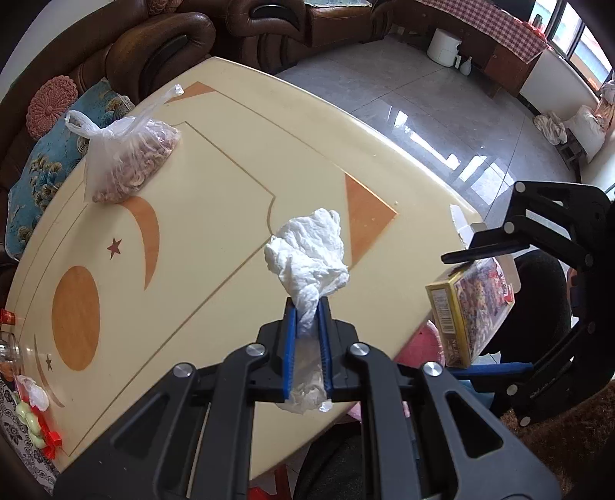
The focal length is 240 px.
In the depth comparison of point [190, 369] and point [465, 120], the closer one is point [190, 369].
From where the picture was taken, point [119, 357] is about 9.5 inches away.
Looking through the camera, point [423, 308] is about 10.6 inches away.
